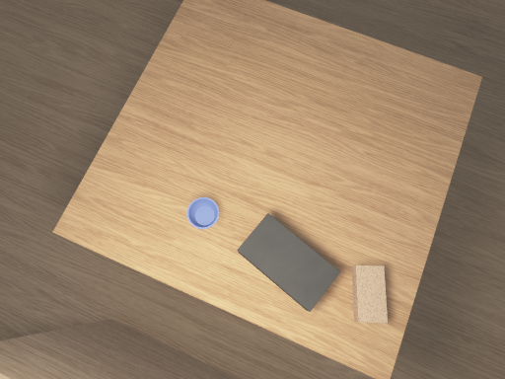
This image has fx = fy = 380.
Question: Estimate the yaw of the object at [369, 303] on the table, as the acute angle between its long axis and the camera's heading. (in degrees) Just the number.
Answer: 3

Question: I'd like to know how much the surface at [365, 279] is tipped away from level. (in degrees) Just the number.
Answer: 0

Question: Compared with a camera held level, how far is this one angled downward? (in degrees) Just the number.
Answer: 75

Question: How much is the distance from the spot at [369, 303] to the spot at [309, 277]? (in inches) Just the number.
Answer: 7

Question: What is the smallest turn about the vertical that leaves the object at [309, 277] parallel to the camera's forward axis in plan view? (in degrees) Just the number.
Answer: 49

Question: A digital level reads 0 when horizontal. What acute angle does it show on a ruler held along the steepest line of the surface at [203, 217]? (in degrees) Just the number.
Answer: 0

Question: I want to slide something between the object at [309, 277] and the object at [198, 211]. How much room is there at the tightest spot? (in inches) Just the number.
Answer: 4

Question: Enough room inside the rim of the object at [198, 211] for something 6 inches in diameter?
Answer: No

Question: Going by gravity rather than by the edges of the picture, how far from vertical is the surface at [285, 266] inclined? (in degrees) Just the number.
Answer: 90

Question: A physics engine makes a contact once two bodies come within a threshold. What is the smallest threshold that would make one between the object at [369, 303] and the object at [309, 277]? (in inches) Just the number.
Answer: 2

